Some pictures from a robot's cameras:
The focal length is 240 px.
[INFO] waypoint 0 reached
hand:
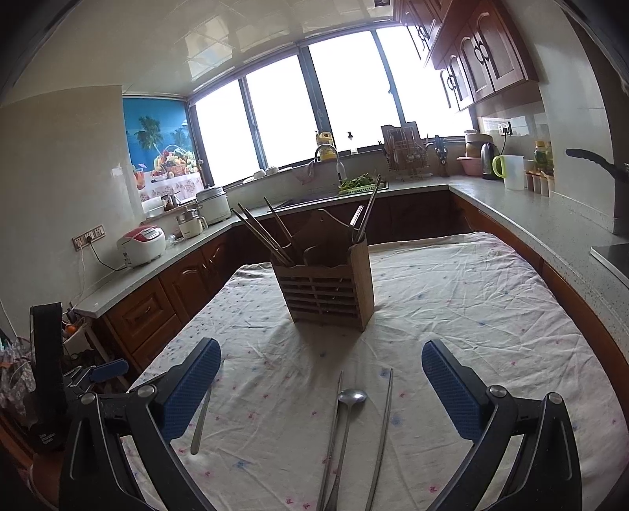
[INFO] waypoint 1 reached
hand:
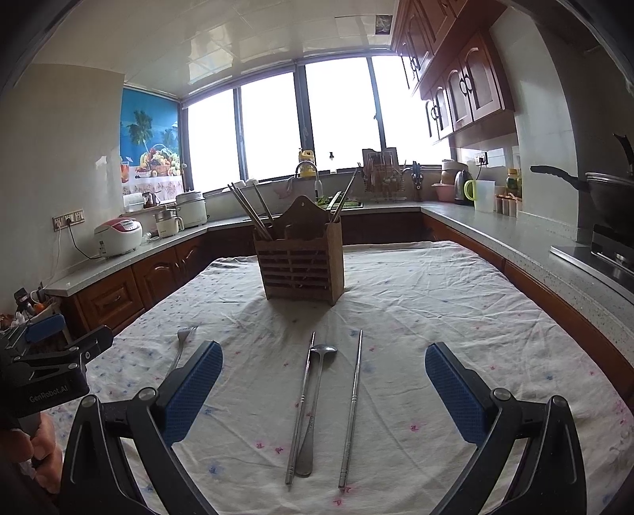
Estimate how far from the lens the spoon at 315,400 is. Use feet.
Approximately 0.7 ft

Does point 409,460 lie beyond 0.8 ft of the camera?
No

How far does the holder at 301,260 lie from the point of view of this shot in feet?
Approximately 1.4 ft

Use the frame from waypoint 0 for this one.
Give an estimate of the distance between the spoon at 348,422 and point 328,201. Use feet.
Approximately 4.2 ft

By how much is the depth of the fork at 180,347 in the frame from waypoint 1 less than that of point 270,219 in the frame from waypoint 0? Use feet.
4.0 ft

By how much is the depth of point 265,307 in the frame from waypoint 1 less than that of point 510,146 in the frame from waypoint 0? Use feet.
2.0 ft

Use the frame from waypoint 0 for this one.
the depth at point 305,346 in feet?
Approximately 1.2 ft

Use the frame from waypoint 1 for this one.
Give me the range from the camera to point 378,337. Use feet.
Approximately 1.0 ft

